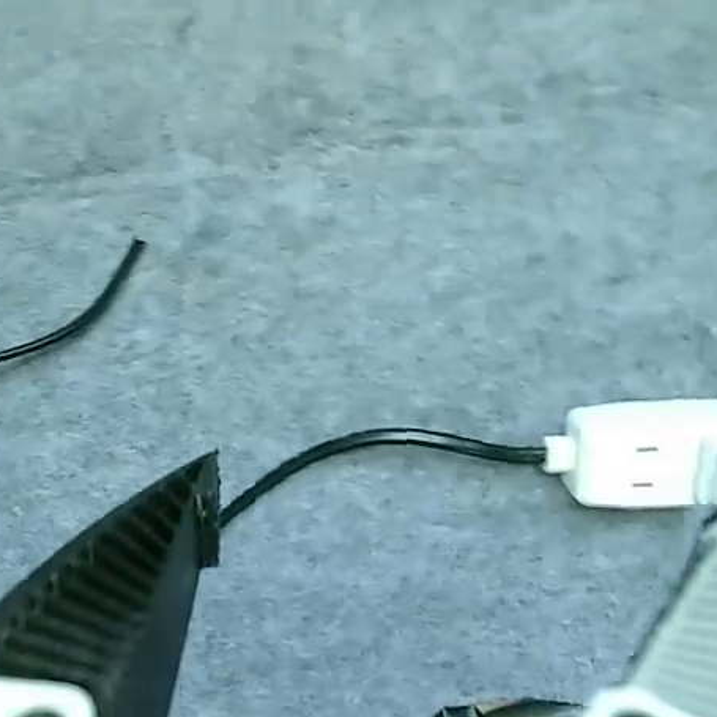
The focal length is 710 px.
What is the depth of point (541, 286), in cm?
21.8
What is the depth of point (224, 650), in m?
0.268
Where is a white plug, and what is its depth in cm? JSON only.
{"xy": [627, 456], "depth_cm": 22.3}
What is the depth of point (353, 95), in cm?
21.0
